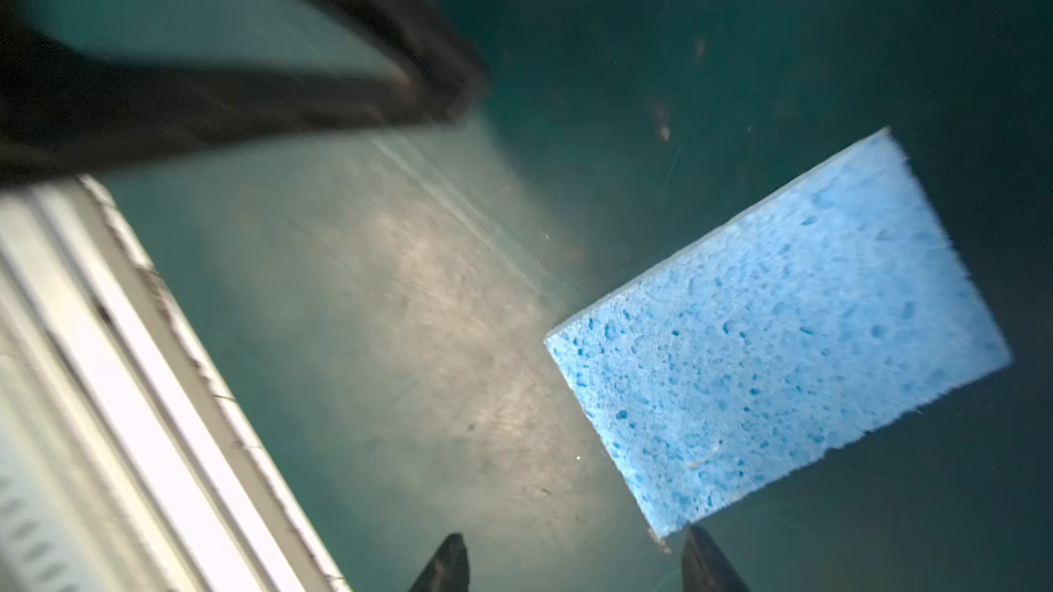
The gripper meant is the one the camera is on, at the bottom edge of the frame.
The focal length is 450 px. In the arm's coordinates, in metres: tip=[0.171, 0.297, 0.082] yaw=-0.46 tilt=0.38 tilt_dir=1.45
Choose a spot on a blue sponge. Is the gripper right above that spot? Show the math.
Blue sponge: pixel (815, 319)
Going straight down, the gripper lands at: (586, 420)
Offset right in the picture ≈ 0.078 m
Offset up in the picture ≈ 0.036 m
Picture right, in the arm's axes = (cos(yaw), sin(yaw)) = (cos(-0.46), sin(-0.46)) = (0.896, -0.444)
Picture up, in the arm's axes = (-sin(yaw), cos(yaw)) = (0.444, 0.896)
Move = offset right × picture right + offset up × picture up = 0.078 × (0.896, -0.444) + 0.036 × (0.444, 0.896) = (0.086, -0.002) m
Target = tip + move = (0.171, 0.297) + (0.086, -0.002) = (0.257, 0.295) m
Distance to move = √(0.086² + (-0.002)²) = 0.086 m
Lined up (within 0.02 m)? 0.086 ≥ 0.02, so no
